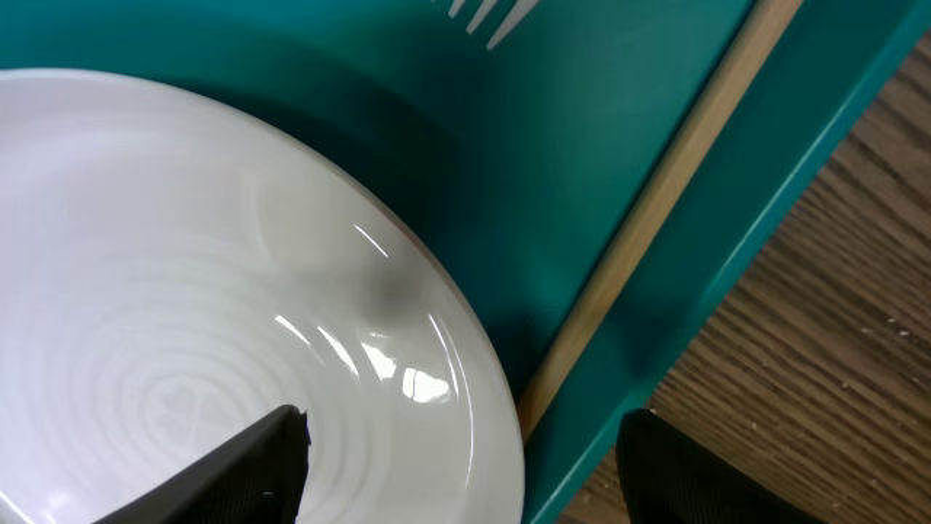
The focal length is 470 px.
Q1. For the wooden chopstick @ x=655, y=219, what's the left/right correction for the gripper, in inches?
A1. 2 inches right

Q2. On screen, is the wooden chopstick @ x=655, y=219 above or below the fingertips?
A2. above

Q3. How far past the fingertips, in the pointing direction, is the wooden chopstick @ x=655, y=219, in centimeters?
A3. 3 centimeters

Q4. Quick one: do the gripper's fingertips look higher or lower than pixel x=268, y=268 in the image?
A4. lower

